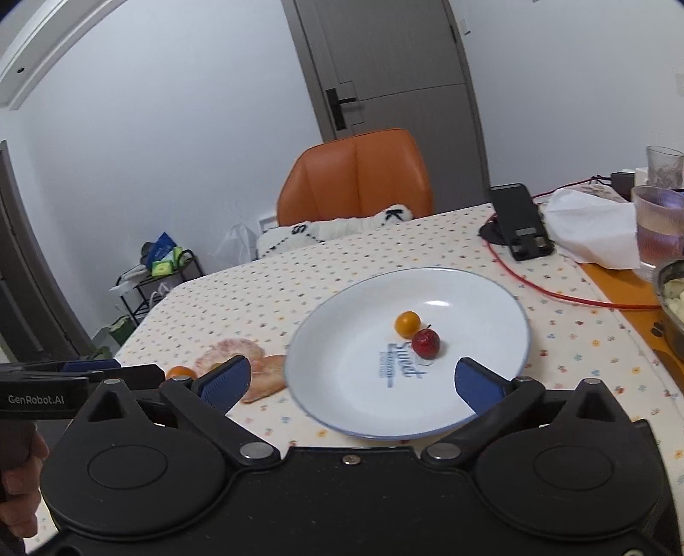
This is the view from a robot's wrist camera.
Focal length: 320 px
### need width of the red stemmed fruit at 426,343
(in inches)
around 1.1 inches

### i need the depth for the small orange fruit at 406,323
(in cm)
around 28.7 centimetres

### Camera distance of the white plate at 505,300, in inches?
around 10.2 inches

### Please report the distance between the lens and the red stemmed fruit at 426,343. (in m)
around 0.263 metres

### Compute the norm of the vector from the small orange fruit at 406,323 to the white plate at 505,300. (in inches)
around 3.6 inches

